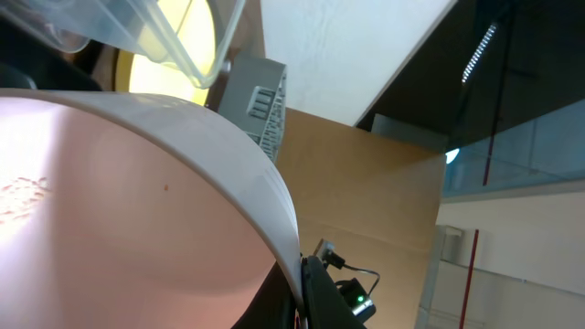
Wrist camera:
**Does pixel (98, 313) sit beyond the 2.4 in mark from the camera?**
Yes

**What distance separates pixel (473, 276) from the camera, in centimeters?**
~255.8 cm

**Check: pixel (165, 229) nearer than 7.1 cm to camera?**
No

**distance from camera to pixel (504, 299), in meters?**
~2.240 m

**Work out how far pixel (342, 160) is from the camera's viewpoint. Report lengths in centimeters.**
~118.2 cm

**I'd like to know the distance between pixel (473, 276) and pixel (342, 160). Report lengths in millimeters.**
~2177 mm

